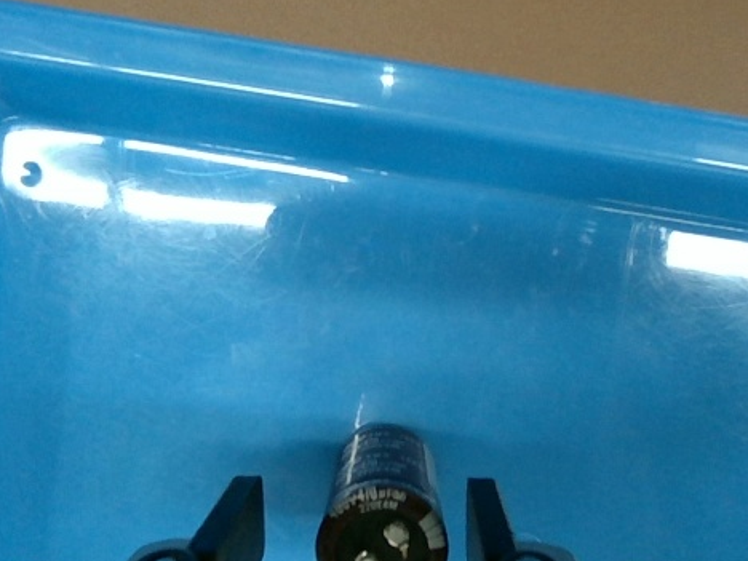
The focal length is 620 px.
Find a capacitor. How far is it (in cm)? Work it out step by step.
Position in the image: (385, 513)
Opposite edges: (328, 501), (447, 537)
Apparent size = sqrt((447 - 328)**2 + (537 - 501)**2) = 124 px
True size ~ 2.8 cm
Depth = focal length * true size / apparent size = 620 * 2.8 / 124 = 14.0 cm
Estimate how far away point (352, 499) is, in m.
0.14
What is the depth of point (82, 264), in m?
0.18
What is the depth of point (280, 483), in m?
0.19
